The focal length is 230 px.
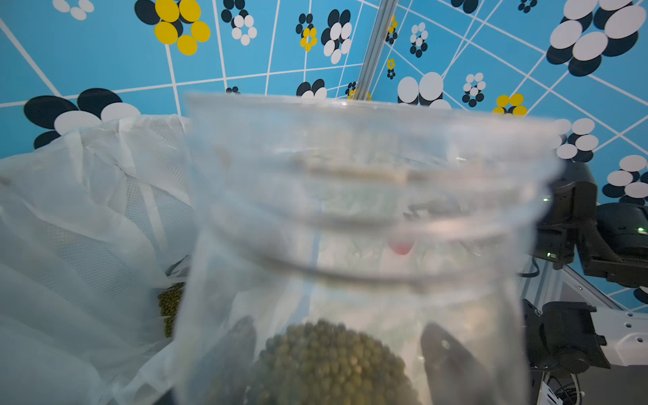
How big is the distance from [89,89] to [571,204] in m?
0.695

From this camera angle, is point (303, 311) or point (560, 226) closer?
point (303, 311)

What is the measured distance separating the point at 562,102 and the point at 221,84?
78.3 cm

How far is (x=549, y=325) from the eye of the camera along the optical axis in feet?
1.306

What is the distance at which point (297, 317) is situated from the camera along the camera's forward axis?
0.641 feet

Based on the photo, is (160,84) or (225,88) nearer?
(160,84)

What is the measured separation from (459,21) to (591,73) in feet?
1.027

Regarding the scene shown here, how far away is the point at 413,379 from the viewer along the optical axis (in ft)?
0.715

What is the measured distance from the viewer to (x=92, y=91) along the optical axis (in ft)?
1.210

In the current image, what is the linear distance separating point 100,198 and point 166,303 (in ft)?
0.677

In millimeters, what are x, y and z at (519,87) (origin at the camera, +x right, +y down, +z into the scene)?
(463, -241, 569)

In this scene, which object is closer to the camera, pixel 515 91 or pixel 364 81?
pixel 515 91

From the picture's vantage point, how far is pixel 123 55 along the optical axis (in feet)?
1.205

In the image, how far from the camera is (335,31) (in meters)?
0.640

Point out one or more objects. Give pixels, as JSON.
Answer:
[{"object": "open jar", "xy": [350, 211]}]

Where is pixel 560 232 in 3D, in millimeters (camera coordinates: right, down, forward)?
(269, 47, 270)

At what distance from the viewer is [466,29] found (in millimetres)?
603

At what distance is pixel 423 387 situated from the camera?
0.722ft
